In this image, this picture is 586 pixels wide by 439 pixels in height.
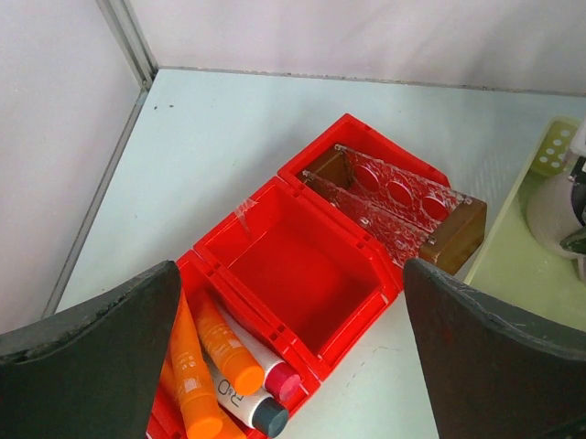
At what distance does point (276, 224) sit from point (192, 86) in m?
0.295

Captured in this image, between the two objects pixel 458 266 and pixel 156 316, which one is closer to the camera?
pixel 156 316

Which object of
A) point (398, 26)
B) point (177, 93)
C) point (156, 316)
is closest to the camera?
point (156, 316)

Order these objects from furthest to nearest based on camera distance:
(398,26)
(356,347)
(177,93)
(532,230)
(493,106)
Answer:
(177,93)
(493,106)
(398,26)
(532,230)
(356,347)

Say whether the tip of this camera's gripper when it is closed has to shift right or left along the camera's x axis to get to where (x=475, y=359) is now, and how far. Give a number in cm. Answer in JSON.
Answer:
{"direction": "right", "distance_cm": 4.3}

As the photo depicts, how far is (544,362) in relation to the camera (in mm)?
64

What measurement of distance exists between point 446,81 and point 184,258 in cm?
47.3

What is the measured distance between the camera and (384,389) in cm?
39.9

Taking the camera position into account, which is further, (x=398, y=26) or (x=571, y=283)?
(x=398, y=26)

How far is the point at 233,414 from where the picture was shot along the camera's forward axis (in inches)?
13.67

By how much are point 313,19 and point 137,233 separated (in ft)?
1.234

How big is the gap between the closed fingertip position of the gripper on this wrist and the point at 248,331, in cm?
25.7

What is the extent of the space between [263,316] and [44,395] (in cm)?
29.4

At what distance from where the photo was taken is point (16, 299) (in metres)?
0.460

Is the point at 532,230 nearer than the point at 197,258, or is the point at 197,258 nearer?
the point at 197,258

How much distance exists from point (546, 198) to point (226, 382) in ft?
1.238

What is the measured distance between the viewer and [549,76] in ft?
1.852

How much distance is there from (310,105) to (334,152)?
0.166 m

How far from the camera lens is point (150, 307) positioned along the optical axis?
0.391 feet

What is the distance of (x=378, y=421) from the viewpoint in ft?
1.265

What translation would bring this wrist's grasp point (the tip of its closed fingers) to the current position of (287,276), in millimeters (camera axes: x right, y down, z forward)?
(-6, 47, 306)

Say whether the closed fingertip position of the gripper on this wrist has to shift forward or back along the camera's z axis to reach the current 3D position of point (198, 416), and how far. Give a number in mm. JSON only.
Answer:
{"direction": "forward", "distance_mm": 158}

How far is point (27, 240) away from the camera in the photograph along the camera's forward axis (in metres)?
0.465

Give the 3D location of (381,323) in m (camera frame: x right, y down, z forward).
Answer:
(0.097, 0.114, 0.431)

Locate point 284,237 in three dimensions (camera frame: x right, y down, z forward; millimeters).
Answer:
(-11, 22, 479)

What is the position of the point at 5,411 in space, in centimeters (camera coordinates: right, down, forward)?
(-4.5, 3.0, 6.1)

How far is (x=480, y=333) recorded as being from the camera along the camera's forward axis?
0.283ft
